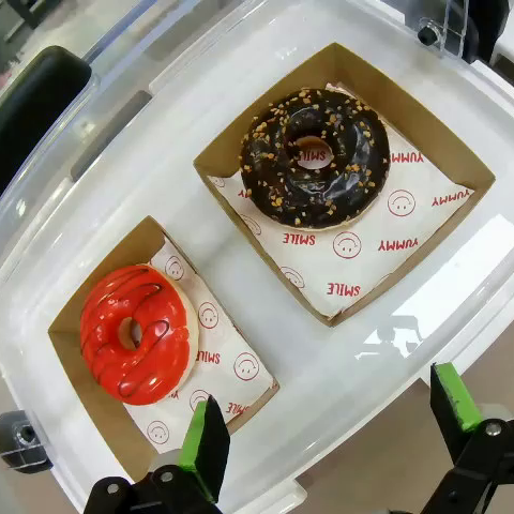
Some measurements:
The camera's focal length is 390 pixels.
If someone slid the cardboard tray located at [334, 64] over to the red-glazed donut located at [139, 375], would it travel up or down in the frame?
down
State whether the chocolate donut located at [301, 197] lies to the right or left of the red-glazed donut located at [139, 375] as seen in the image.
right
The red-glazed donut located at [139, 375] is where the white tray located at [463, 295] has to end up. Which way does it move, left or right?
left
